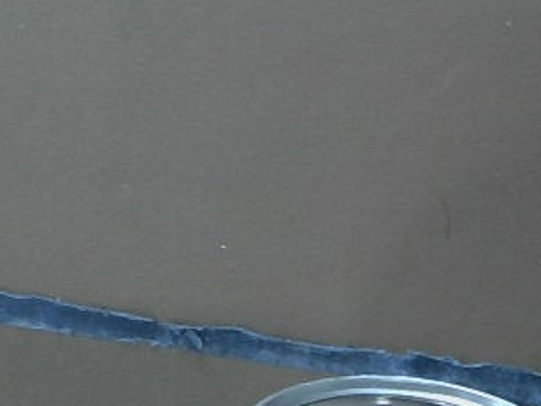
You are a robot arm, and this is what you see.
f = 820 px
Input: Compute the depth of the spot at (86, 30) in camera coordinates. (Unit: mm)
Output: 224
Input: Which lies at a shorter distance from the camera: the spot at (14, 333) or the spot at (455, 231)?
Output: spot at (455, 231)
Input: How far does the camera sit from the spot at (445, 127)? (Unit: mm)
Output: 204
Input: How much distance lies between the spot at (308, 118) and the spot at (86, 30), point to point? (Unit: mm)
Output: 63
Input: please estimate depth for the spot at (490, 37)
(Unit: mm)
Output: 198
Input: i need the depth for the spot at (447, 320)
(Unit: mm)
Output: 210
Input: how far away is the spot at (308, 118) from the camera in this shot
(Unit: mm)
Output: 212
